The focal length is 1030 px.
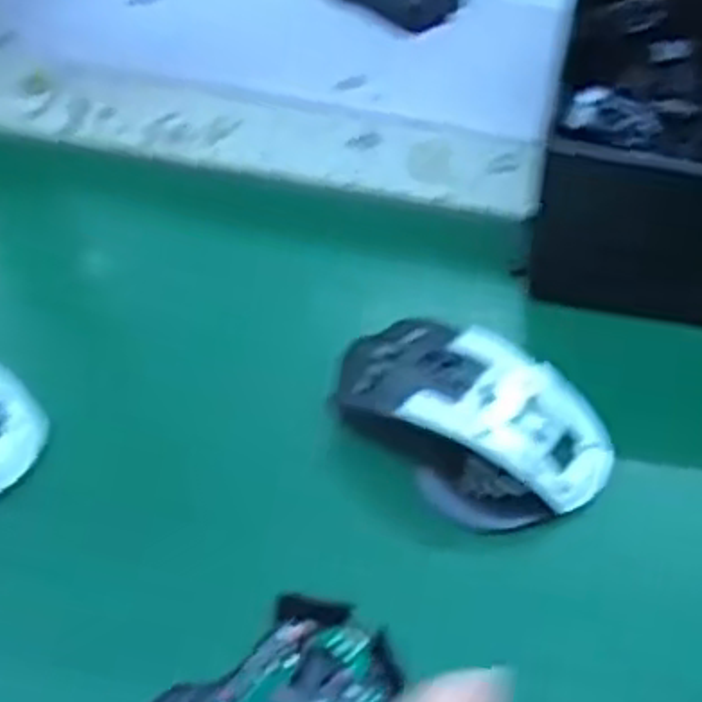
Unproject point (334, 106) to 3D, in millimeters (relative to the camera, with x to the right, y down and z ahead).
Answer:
(-5, -122, 559)

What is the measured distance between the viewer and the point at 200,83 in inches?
22.77

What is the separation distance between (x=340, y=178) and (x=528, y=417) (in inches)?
7.00

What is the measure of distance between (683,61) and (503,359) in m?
0.224

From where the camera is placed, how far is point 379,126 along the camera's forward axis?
1.785ft

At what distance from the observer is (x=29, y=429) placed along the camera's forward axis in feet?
1.448

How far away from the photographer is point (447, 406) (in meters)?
0.400

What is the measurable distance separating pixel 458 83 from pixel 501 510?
256 millimetres

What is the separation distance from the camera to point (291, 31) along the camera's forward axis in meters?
0.600

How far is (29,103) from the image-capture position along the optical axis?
55.9 cm

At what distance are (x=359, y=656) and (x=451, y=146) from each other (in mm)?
271

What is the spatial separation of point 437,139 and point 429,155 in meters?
0.011

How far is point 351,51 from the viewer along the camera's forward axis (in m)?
0.587

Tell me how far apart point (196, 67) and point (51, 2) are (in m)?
0.086

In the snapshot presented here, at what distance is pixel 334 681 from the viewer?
35.5cm

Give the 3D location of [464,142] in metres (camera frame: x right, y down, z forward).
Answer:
(0.058, -0.101, 0.529)

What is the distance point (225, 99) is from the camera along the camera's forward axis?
57.0 centimetres

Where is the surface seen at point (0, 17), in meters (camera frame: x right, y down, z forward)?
(-0.173, -0.165, 0.587)
